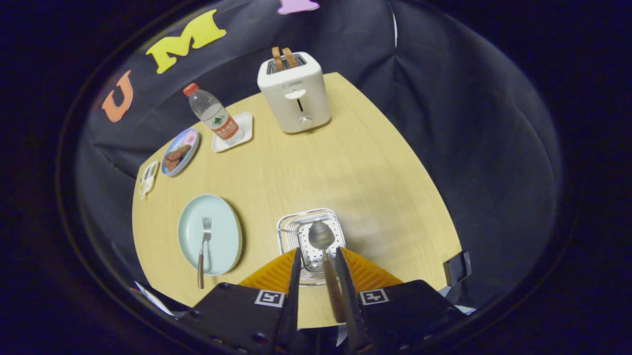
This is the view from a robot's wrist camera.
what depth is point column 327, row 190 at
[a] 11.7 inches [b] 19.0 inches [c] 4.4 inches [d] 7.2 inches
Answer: [a]
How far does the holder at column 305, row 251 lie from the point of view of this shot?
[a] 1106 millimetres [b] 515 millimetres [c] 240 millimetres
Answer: [c]
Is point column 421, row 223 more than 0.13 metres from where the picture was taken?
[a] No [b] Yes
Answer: [b]
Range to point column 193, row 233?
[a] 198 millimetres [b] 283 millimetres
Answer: [b]
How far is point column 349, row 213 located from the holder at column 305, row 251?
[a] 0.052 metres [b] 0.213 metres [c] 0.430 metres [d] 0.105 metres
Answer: [d]
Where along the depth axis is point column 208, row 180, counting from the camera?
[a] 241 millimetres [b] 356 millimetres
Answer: [b]
